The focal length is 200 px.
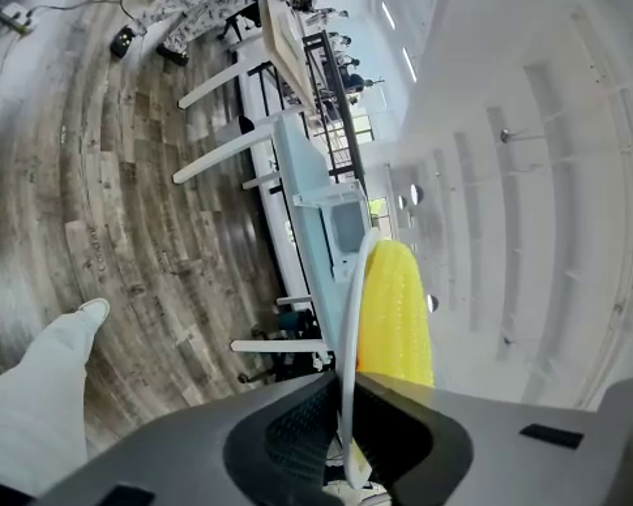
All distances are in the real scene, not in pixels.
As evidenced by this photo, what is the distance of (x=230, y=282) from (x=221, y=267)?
0.409ft

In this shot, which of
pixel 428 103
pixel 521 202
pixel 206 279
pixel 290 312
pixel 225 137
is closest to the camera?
pixel 206 279

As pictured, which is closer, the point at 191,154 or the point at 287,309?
the point at 191,154

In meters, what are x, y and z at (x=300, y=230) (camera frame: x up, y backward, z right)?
(0.101, -0.877, -0.069)

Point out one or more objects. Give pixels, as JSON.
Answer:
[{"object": "corn", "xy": [394, 314]}]

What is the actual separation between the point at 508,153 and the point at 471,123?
4.546 feet

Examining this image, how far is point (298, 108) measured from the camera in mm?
1596

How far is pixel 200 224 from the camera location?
4.021 feet

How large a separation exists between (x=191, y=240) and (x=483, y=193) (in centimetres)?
553.9

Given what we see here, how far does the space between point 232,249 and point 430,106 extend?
4.541m

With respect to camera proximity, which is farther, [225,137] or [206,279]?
[225,137]

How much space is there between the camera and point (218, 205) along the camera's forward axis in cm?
141.0

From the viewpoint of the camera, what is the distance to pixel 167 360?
79.9 cm

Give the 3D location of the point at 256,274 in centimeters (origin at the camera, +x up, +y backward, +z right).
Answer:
(-17.9, -169.1, -52.1)

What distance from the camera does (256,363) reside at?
1398 millimetres

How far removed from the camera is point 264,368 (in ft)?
4.760

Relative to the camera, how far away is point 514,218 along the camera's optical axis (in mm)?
2825

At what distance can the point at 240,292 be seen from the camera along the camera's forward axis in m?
1.452
